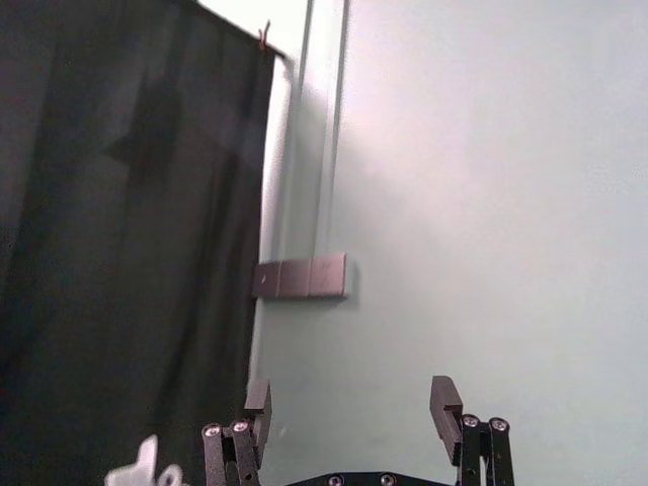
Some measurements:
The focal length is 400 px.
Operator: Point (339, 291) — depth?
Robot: About 822 mm
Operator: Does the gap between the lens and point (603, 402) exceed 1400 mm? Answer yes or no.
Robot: No
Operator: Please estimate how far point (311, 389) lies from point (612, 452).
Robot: About 520 mm
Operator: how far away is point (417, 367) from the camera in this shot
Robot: About 735 mm
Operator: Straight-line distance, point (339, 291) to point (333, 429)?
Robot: About 276 mm
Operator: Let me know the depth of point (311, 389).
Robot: About 846 mm
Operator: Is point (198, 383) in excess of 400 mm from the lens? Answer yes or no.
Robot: Yes
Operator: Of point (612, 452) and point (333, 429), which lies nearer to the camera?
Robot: Point (612, 452)
